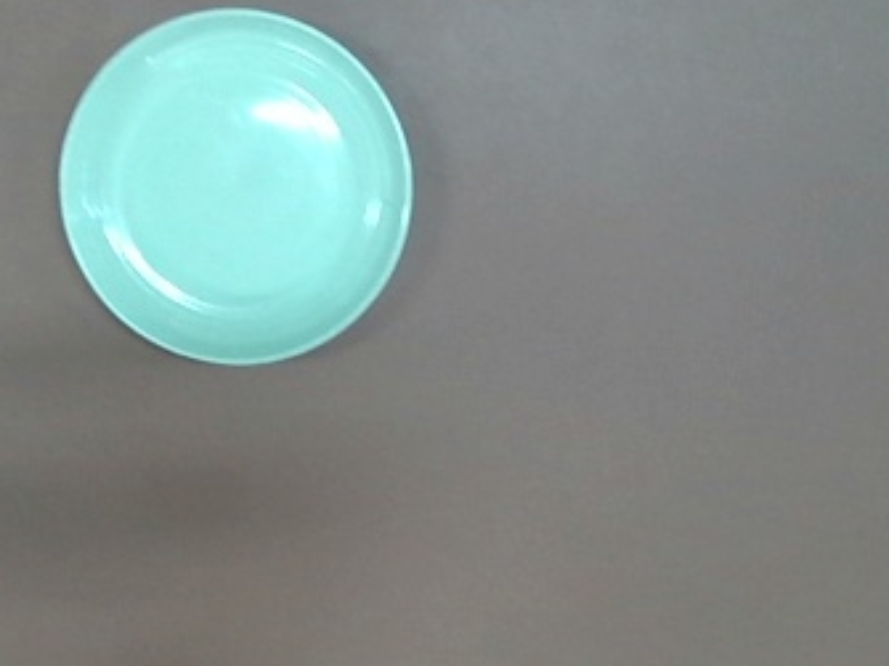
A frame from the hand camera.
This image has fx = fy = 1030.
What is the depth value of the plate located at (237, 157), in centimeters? Roughly 59.8 centimeters
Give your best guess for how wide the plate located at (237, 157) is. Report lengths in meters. Roughly 0.198 meters
